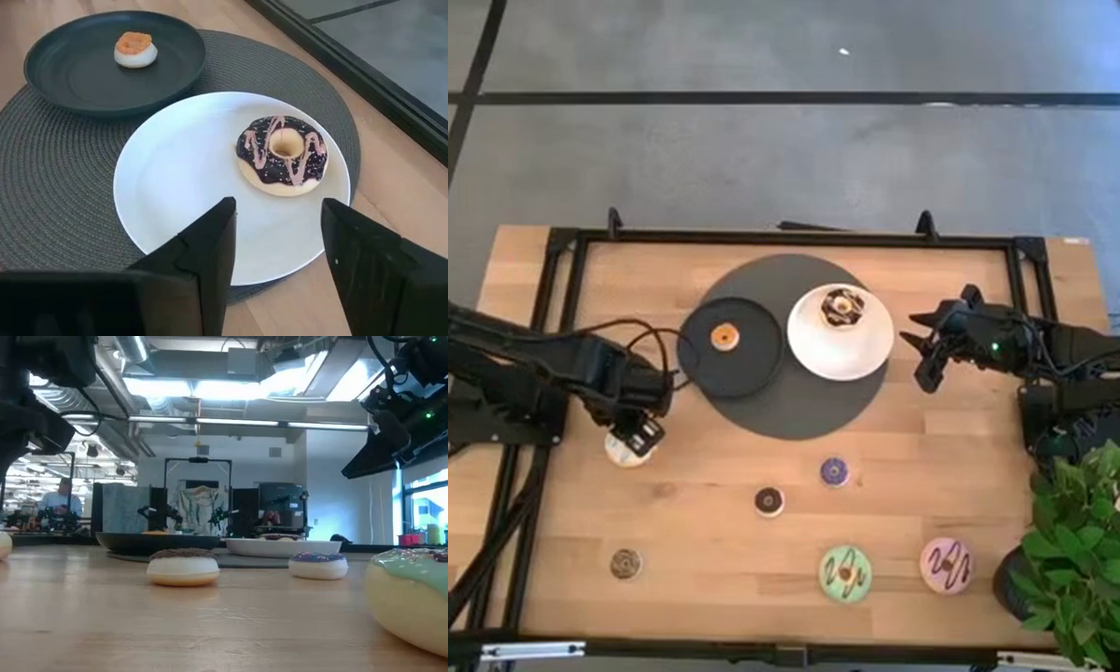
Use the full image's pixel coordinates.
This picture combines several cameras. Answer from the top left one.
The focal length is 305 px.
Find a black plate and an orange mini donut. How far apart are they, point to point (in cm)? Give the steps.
Black plate: pixel (81, 79), depth ~ 33.3 cm
Orange mini donut: pixel (133, 48), depth ~ 34.1 cm
Difference in the image plane ~ 6.6 cm
Depth difference = 34.1 - 33.3 = 0.8 cm
Distance = sqrt(difference in the image plane**2 + depth difference**2) = sqrt(6.6**2 + 0.8**2) = 6.6 cm
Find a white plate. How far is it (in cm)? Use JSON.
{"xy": [175, 205], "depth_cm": 24.5}
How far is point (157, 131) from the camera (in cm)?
28.5
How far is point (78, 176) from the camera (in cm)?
26.5
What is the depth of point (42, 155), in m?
0.277
